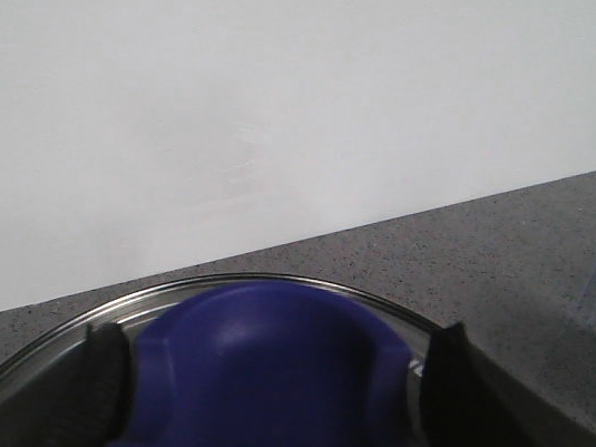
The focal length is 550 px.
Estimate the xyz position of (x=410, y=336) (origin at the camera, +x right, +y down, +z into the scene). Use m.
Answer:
(0.041, 0.041, 0.203)

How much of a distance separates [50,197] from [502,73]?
361mm

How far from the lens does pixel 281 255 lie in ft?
1.448

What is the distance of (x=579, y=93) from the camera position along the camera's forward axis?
51.7 cm

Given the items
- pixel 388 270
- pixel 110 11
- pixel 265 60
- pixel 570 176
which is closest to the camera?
pixel 110 11

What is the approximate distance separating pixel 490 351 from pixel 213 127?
241mm

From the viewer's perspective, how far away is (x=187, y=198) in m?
0.386

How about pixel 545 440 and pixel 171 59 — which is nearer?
pixel 545 440

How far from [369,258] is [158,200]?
0.578 ft

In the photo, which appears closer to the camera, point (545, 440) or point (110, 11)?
point (545, 440)

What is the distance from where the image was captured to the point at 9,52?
28.7 centimetres

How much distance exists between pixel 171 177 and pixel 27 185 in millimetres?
88

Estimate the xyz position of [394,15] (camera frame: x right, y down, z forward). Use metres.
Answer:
(0.067, -0.145, 0.382)

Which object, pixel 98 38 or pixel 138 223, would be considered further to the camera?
pixel 138 223

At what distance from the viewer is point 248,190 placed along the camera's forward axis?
407 millimetres

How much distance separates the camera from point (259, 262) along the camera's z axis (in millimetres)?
432

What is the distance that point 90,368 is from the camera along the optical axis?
3.54 inches

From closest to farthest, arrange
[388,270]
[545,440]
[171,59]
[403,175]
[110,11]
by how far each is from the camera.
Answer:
[545,440], [110,11], [171,59], [388,270], [403,175]

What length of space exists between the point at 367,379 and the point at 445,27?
0.356 meters

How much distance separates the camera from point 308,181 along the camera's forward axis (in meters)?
0.429

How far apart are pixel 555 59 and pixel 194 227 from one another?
0.338 metres

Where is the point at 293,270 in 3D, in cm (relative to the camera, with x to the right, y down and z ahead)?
(-0.4, 3.6, 42.8)

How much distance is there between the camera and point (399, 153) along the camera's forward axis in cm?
45.8
